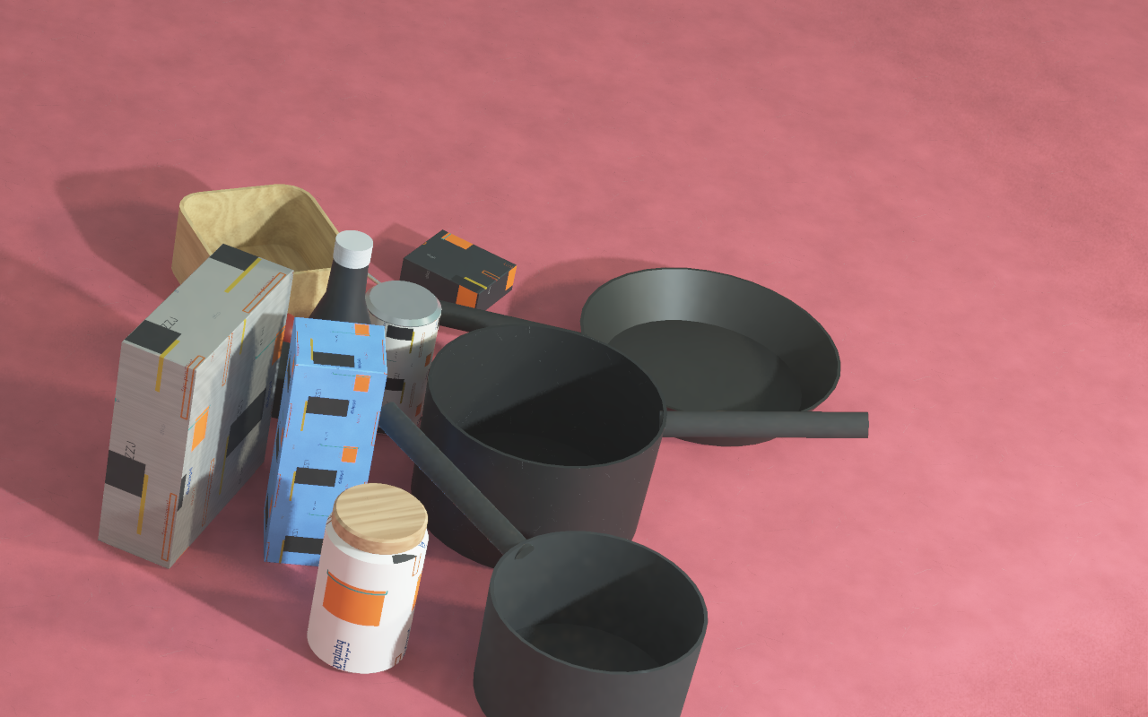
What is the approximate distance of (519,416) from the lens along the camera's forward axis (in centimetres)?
264.4

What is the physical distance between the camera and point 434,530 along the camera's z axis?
251.9 cm

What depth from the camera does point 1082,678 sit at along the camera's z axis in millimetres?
2524

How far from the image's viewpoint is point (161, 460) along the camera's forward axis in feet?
7.779

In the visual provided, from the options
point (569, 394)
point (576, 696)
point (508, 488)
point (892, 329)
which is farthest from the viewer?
point (892, 329)

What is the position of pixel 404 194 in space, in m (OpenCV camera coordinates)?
(-0.164, -0.159, 2.949)

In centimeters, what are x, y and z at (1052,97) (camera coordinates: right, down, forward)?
(52.6, -28.7, 335.8)

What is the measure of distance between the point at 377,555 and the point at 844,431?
1.449 ft

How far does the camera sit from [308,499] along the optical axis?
7.941 feet

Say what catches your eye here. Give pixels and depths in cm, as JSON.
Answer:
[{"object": "box", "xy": [194, 404], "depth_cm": 233.8}]

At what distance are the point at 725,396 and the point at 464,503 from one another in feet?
1.404

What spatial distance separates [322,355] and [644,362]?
0.493 m

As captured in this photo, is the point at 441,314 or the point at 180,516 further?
the point at 441,314

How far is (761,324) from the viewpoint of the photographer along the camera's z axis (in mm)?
2841

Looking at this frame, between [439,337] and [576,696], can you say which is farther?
[439,337]

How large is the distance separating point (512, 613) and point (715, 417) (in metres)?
0.248

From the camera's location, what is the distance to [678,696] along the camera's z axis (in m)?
2.332

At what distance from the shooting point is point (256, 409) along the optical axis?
2.490 metres
